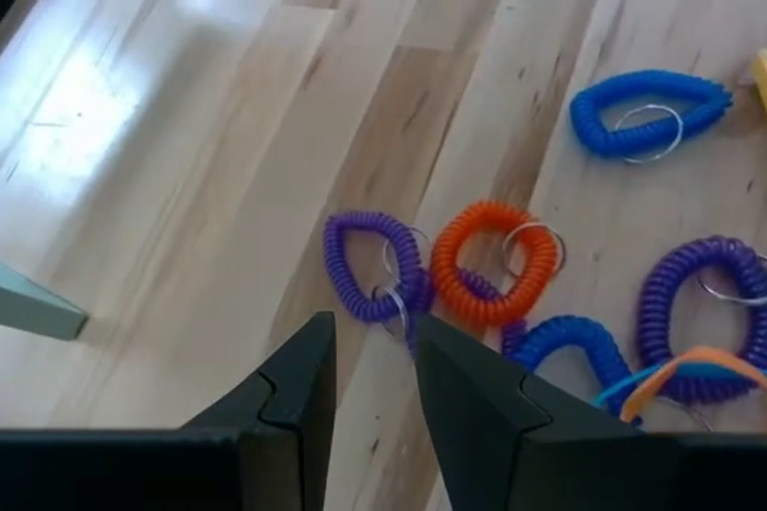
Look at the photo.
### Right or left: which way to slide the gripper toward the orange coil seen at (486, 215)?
Right.

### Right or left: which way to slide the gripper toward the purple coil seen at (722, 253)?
Right.

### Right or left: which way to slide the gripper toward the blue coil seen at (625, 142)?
Right.

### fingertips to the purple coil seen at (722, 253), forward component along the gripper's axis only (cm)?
5.7 cm.

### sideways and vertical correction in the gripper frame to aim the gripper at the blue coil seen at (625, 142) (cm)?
Right: 10.9 cm, up: 3.7 cm.

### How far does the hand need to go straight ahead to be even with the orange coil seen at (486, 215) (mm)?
88 mm.

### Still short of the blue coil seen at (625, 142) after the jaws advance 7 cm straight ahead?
Yes.

